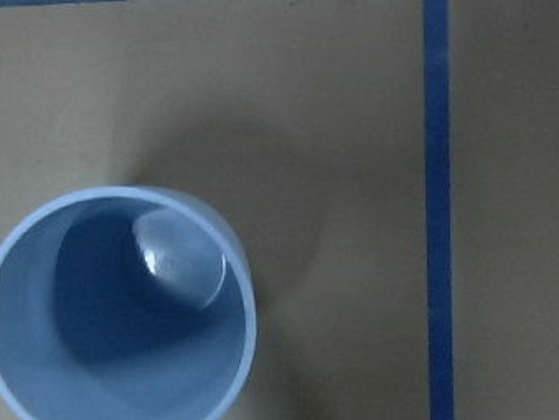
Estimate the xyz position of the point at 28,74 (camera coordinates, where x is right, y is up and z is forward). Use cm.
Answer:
(-10.1, 5.5, 30.7)

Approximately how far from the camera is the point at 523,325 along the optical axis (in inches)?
12.45

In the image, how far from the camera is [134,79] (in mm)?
306

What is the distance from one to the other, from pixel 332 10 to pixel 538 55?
0.08 m

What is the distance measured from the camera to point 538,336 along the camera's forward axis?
31.7 centimetres

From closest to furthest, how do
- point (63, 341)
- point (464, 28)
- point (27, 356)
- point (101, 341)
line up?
point (27, 356) → point (63, 341) → point (101, 341) → point (464, 28)

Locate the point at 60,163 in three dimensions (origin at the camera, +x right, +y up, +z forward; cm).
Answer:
(-9.0, 1.9, 31.1)

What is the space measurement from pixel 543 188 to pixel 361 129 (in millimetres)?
77

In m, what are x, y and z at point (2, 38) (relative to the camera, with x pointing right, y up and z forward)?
(-0.112, 0.069, 0.305)

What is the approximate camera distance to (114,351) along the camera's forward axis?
279 millimetres

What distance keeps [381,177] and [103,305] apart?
12.2 cm

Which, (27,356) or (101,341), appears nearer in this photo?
(27,356)

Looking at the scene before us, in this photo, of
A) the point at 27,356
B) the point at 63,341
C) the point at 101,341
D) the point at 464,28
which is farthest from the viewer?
the point at 464,28

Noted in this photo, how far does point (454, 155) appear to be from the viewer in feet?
1.01

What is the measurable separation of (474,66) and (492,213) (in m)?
0.06

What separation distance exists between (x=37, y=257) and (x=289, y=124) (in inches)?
4.55

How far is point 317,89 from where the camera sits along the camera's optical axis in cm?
30.6

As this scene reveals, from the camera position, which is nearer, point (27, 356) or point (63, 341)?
point (27, 356)

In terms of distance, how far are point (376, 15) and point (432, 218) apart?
0.08 meters

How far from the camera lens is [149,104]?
0.31 m

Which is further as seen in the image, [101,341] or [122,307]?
[122,307]

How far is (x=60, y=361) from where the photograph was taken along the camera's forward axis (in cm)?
25.2

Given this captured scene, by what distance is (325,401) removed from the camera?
0.32 metres
